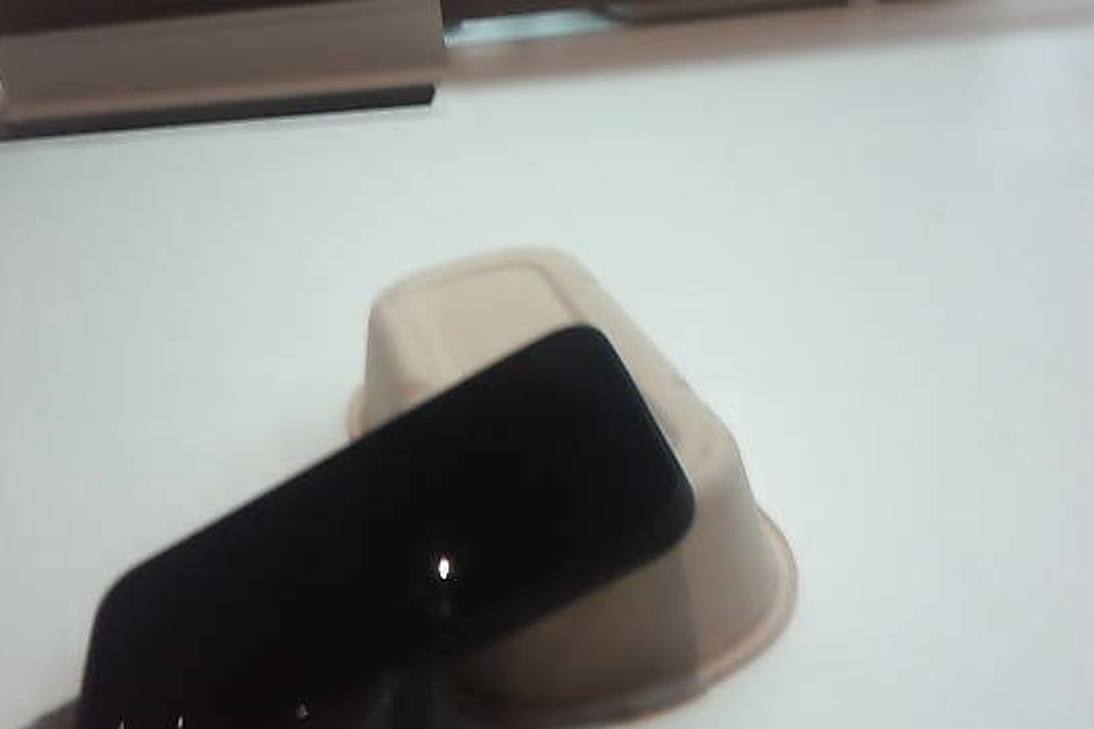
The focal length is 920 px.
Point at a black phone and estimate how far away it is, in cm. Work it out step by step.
Pixel: (528, 484)
Edge pixels: (76, 723), (652, 418)
Apparent span = √((652 − 76)² + (723 − 418)²) = 652 px
Physical span ≈ 16.2 cm
Distance from the camera = focal length × physical span / apparent span = 920 × 16.2 / 652 = 22.9 cm
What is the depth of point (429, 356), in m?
0.297
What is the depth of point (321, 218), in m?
0.521
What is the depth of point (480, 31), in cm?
78.9
